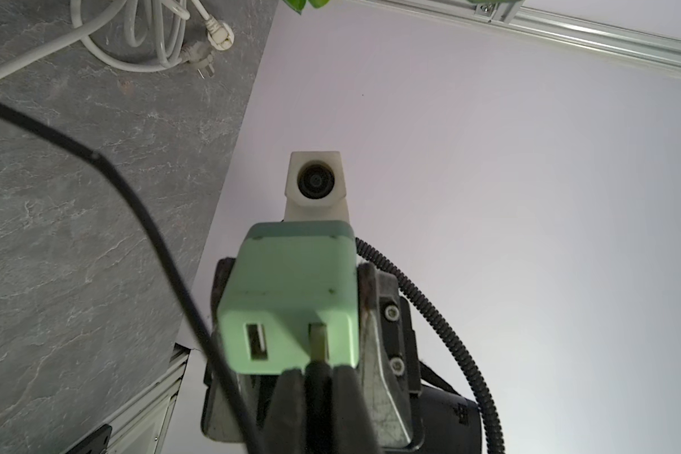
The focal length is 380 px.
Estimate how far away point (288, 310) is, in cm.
10.1
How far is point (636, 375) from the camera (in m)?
0.61
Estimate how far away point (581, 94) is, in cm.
64.9
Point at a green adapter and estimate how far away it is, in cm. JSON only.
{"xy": [292, 286], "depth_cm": 10.7}
